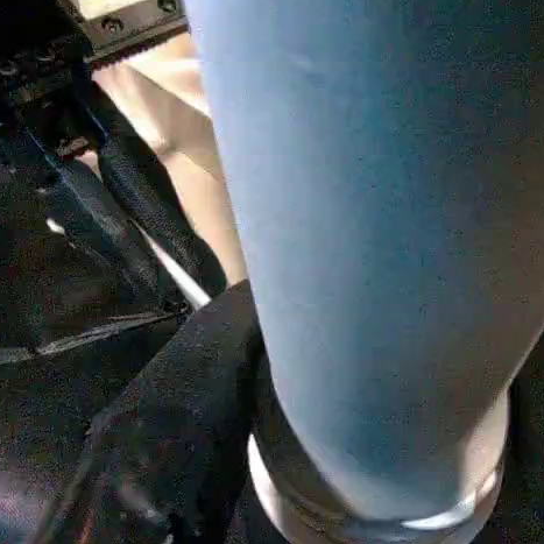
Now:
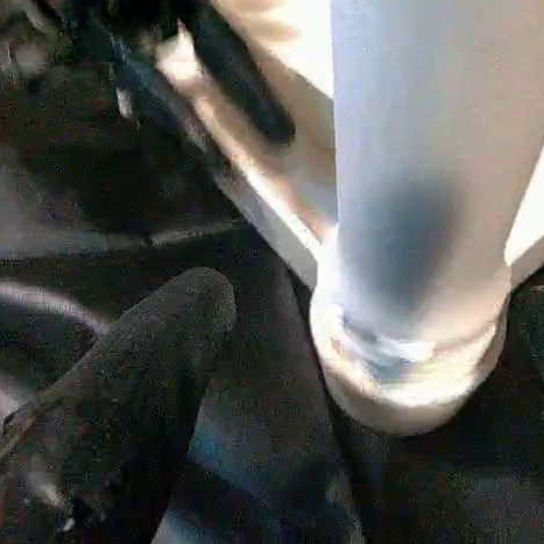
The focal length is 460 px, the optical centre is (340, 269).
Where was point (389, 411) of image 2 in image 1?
out of view
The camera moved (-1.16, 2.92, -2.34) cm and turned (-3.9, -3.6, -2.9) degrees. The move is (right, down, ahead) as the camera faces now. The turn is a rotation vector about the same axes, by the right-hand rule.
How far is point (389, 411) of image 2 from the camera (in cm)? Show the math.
In image 1: out of view, so can't triangulate
Depth by eye ≈ 13.7 cm
